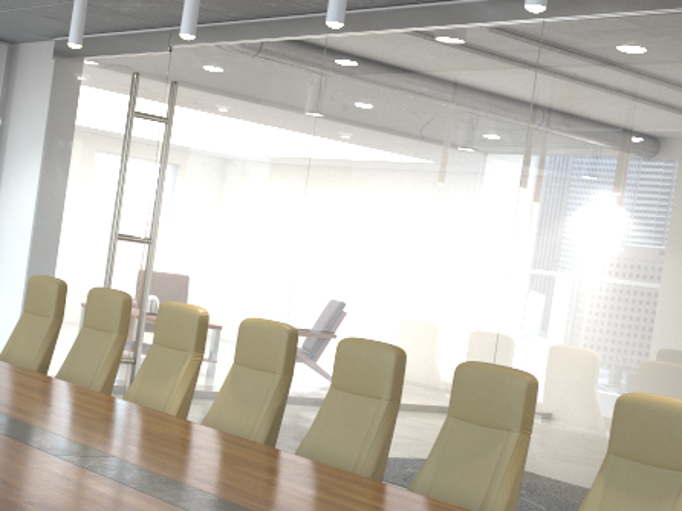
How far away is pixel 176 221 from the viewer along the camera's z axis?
10869mm

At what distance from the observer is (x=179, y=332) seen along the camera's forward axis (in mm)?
7543

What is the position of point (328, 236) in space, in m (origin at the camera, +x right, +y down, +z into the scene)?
(-0.09, -0.13, 9.44)

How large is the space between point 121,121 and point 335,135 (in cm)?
288

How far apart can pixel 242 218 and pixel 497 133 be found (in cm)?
255

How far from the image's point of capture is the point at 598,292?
301 inches

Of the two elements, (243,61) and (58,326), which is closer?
(58,326)

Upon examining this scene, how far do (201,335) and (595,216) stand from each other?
231 cm

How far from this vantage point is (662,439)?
518 cm

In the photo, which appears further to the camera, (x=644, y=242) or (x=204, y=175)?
(x=204, y=175)

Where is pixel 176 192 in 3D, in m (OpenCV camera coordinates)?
(-1.33, -0.51, 10.92)

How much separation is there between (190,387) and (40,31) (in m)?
6.02

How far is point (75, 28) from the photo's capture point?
6.69 m

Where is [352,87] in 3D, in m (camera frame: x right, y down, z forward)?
(0.07, -1.15, 9.42)

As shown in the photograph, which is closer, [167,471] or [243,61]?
[167,471]

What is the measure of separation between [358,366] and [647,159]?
7.17 ft

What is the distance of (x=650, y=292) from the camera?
7385 millimetres

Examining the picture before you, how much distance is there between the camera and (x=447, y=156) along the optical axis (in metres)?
8.66

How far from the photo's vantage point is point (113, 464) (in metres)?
4.88

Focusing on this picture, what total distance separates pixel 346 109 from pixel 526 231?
1928mm

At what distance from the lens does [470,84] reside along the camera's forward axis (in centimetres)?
858

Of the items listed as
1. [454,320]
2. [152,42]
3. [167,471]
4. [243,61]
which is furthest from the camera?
[152,42]

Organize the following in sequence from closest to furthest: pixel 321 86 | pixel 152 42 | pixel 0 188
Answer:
pixel 321 86 → pixel 152 42 → pixel 0 188
